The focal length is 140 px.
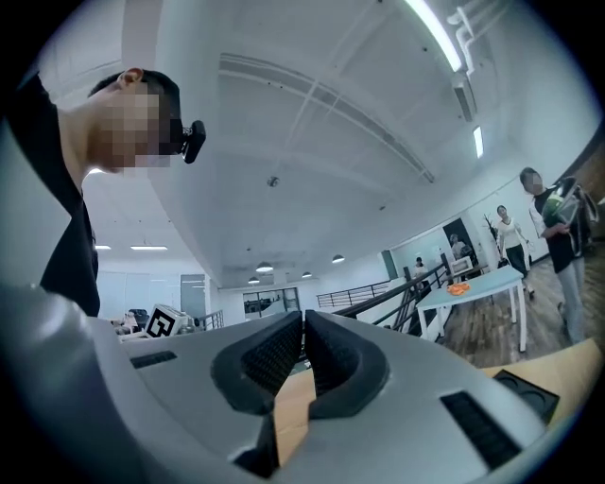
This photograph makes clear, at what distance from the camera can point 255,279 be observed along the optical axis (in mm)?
6644

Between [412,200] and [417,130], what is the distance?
2819 mm

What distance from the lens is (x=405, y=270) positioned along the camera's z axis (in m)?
4.391

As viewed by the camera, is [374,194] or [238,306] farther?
[238,306]

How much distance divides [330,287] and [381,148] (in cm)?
745.6

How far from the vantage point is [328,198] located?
3768 millimetres

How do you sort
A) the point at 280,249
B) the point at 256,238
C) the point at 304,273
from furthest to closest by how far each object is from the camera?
the point at 304,273 > the point at 280,249 > the point at 256,238

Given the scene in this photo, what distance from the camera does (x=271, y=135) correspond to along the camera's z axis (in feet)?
6.351

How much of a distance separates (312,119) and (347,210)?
3095 mm

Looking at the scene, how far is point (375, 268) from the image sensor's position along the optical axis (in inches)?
232.09

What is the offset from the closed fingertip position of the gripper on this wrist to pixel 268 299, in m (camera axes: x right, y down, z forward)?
(-1.942, 3.304, 7.674)

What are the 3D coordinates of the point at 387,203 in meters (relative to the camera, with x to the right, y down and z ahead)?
(2.942, -1.302, 4.491)

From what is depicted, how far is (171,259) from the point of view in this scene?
4.086m

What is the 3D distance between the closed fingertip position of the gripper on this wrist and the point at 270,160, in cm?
279.5

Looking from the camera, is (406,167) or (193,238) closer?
(193,238)

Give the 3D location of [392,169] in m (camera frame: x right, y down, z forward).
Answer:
(2.264, -1.797, 3.035)

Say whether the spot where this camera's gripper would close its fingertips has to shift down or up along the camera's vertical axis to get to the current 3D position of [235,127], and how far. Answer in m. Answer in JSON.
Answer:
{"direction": "up", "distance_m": 1.727}

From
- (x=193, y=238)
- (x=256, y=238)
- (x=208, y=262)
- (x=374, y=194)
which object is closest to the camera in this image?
(x=193, y=238)

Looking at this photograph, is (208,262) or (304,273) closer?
(208,262)

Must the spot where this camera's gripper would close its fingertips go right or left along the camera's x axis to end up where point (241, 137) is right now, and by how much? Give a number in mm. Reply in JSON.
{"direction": "left", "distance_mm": 947}

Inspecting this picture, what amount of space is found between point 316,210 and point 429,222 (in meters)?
3.737

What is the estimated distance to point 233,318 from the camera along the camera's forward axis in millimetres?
6564

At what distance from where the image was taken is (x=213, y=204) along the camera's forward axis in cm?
303.2

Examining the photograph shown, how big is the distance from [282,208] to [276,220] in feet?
1.999

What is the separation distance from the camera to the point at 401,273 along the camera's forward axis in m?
5.894

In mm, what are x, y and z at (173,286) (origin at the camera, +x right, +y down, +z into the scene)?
(-4452, 1584, 3800)

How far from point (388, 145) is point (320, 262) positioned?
20.769ft
